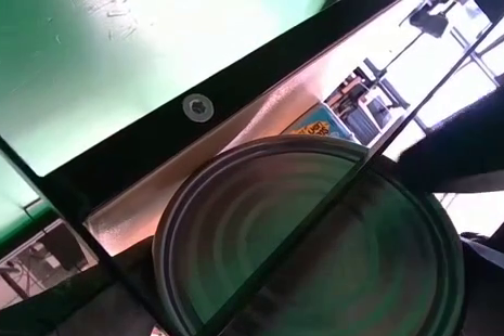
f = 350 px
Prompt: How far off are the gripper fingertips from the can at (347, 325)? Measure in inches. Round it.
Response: 1 in.

